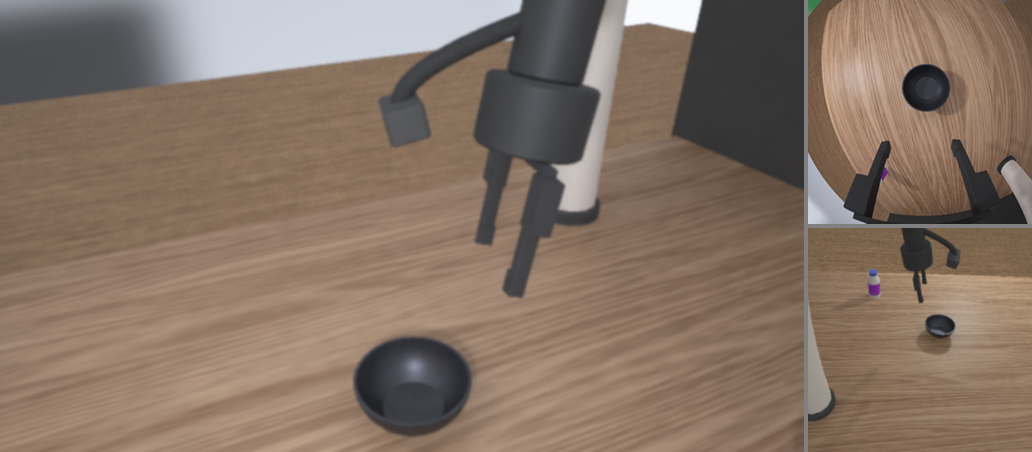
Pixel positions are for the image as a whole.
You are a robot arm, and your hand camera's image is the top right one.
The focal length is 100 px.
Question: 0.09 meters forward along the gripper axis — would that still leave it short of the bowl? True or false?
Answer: true

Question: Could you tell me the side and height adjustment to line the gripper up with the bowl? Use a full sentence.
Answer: The alignment correction needed for the bowl in the end effector's frame is 0.016 meters right and 0.040 meters up.

